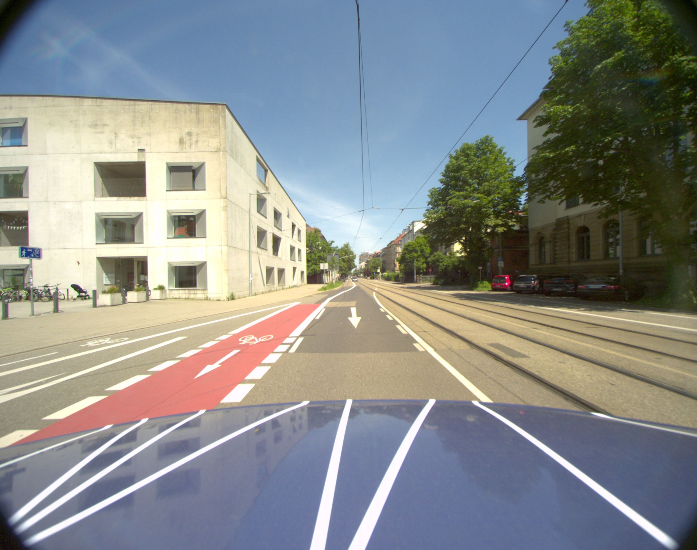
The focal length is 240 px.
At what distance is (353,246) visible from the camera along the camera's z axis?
74360 mm

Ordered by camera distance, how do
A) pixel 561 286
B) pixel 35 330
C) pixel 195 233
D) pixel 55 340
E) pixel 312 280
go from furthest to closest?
pixel 312 280
pixel 195 233
pixel 561 286
pixel 35 330
pixel 55 340

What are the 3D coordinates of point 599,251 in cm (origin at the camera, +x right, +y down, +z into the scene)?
(1956, -206, 1919)

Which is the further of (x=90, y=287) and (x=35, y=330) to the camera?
(x=90, y=287)

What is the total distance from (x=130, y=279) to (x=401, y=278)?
55.1 m

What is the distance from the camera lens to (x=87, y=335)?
7.76m

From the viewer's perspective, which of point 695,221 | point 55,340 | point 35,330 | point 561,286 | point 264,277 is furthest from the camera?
point 264,277

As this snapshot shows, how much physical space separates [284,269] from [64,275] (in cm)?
1834

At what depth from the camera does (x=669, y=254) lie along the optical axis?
1053cm

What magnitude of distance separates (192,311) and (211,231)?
6.37 metres

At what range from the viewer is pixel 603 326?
804cm

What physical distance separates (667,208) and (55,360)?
2079 centimetres

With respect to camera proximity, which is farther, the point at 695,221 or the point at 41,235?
the point at 41,235

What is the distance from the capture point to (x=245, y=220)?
1977 cm

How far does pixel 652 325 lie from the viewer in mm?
8183

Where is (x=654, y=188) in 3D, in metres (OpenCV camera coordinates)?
(12.37, -3.64, 9.93)

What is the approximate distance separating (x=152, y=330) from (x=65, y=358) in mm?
3012

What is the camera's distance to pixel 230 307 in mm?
14782

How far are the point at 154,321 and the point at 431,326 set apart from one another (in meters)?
11.1

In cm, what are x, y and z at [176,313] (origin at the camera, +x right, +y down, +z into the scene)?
(-860, 178, 1215)

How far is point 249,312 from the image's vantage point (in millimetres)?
12992

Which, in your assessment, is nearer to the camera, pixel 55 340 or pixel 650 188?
pixel 55 340

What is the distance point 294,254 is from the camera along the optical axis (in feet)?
123
